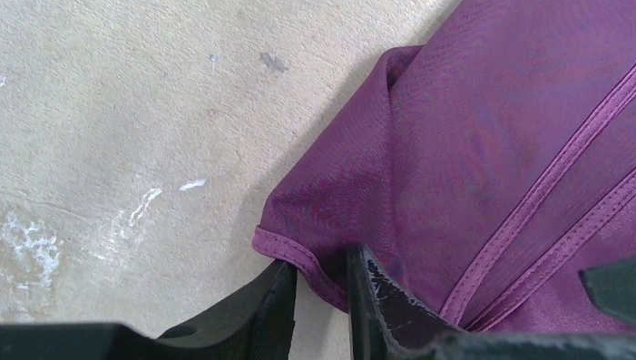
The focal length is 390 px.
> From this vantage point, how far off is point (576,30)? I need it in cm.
14.3
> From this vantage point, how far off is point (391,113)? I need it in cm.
14.0
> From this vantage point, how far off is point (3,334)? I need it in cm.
3.6
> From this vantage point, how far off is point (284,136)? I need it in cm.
14.7
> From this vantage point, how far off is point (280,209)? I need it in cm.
13.8
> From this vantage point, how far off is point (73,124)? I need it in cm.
14.1
